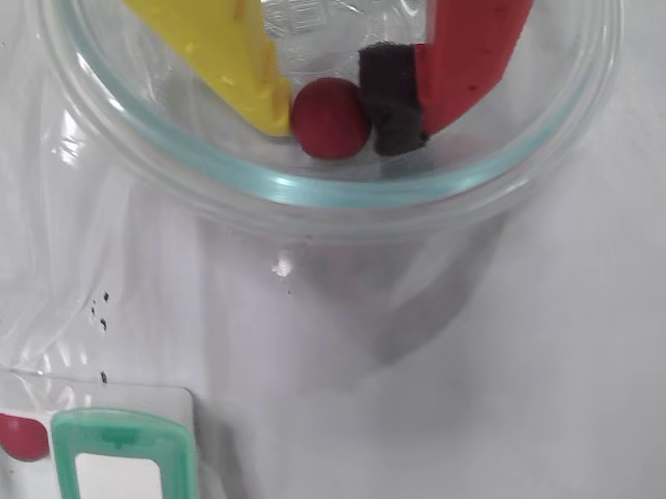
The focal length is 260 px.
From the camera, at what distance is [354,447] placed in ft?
0.365

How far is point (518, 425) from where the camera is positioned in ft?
0.340

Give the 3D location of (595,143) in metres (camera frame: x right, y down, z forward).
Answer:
(0.124, -0.049, 0.116)

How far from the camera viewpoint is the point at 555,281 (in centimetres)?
11.0

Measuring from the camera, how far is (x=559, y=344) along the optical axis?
105mm

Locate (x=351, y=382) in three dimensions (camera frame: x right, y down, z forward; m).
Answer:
(0.011, 0.059, 0.115)

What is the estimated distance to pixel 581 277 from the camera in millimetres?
108

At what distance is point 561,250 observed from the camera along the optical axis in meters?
0.111

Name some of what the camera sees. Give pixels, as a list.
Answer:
- clear glass dish [313, 191]

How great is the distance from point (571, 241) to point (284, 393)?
144 mm

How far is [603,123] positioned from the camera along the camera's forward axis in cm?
11.6

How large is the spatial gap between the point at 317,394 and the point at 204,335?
5.8cm

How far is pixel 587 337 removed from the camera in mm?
104
